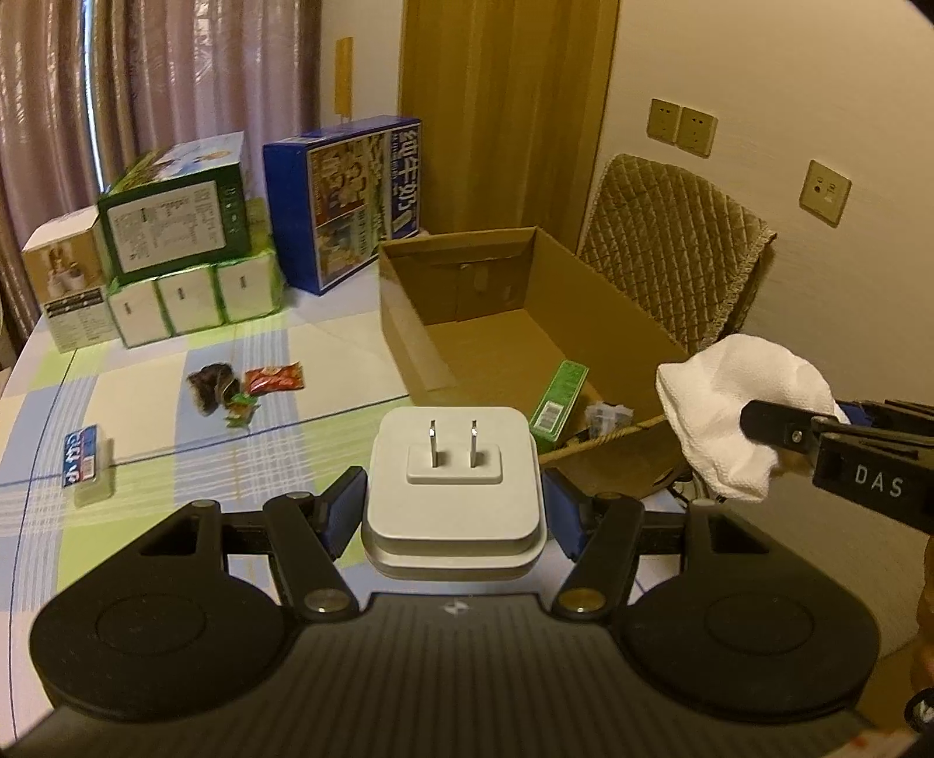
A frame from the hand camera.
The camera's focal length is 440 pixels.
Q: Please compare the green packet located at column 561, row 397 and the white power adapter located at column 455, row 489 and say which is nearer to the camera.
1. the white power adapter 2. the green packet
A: 1.
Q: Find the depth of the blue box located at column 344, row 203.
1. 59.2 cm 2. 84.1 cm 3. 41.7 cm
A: 1.
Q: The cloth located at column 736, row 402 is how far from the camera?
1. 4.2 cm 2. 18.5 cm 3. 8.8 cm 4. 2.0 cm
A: 2.
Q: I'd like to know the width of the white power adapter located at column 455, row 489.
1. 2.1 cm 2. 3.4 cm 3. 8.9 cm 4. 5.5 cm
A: 4.
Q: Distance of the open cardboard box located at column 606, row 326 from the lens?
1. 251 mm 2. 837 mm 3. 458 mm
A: 3.
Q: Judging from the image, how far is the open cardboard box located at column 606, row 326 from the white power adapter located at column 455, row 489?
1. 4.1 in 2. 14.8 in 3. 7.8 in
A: 2.
